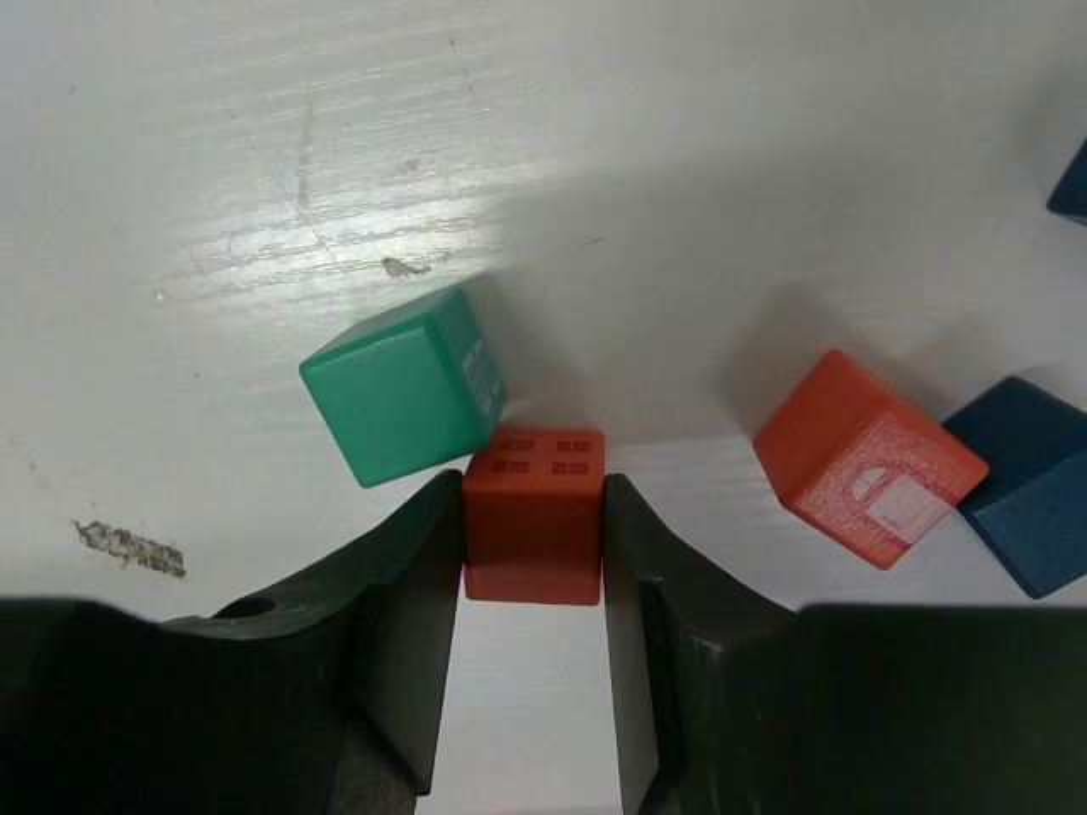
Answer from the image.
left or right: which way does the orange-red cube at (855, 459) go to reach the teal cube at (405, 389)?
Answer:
left
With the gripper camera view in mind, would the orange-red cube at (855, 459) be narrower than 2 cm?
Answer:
no
